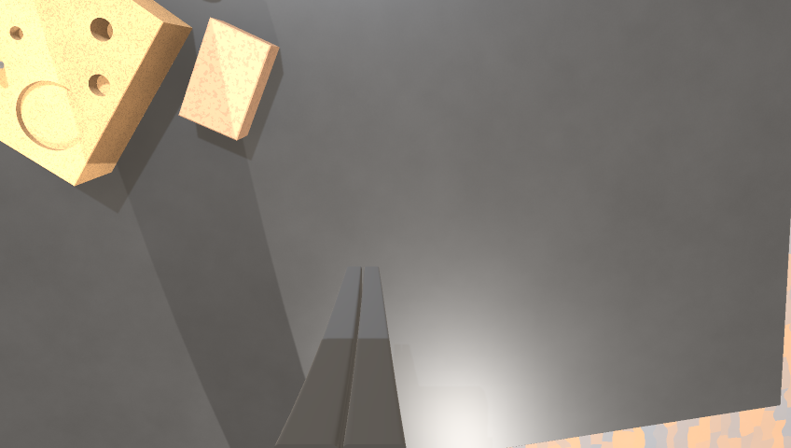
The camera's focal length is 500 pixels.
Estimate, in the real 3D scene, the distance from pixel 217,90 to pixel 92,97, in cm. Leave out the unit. 7
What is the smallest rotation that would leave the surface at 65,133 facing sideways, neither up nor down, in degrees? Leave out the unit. 90
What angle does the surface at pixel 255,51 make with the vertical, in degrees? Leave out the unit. 90
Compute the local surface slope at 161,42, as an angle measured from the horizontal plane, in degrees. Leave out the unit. 90
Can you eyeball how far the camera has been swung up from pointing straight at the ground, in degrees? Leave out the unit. 17
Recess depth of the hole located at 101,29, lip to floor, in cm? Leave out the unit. 2
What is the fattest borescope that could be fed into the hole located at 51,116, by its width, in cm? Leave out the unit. 4
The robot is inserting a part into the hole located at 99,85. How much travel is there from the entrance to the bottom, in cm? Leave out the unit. 1
